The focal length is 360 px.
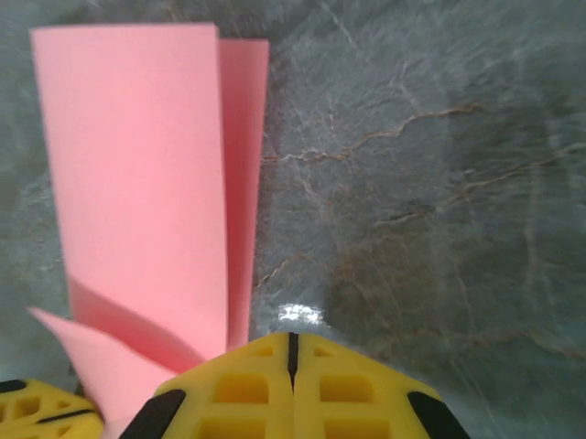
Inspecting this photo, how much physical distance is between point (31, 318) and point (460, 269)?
0.218 m

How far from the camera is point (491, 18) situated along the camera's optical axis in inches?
2.66

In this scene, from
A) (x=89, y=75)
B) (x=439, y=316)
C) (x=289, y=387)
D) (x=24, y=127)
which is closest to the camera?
(x=289, y=387)

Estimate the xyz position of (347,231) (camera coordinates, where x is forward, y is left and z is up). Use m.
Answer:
(0.092, -0.013, -0.004)

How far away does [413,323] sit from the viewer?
0.291ft

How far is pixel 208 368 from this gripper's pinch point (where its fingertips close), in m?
0.029

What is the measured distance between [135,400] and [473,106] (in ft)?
0.560

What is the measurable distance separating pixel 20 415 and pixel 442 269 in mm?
199

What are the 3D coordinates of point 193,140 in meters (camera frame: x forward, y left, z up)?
(0.104, 0.030, 0.022)

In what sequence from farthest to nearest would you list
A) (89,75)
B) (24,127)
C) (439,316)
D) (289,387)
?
(24,127), (89,75), (439,316), (289,387)

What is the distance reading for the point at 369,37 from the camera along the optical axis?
0.079 metres

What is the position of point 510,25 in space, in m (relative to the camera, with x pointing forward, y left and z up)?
(0.066, -0.040, 0.036)

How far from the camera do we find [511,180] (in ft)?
0.236

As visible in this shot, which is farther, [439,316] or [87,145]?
[87,145]

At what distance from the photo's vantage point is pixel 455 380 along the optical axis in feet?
0.285

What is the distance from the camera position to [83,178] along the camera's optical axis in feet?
0.448

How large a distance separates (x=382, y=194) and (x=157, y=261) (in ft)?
0.273

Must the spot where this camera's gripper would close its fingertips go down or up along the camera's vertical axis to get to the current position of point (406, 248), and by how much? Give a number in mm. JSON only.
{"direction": "up", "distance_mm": 28}

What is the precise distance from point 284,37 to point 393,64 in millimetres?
29

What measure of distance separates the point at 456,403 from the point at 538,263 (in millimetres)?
41

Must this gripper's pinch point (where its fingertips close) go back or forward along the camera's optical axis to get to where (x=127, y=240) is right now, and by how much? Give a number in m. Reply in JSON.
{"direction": "forward", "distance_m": 0.038}

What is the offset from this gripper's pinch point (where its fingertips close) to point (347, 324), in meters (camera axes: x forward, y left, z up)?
(0.005, -0.014, 0.006)

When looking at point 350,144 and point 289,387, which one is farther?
point 350,144

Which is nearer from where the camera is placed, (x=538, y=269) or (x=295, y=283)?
(x=538, y=269)

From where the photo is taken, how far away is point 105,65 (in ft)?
0.380

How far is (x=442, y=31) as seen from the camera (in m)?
0.072

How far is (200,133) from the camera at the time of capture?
10.2cm
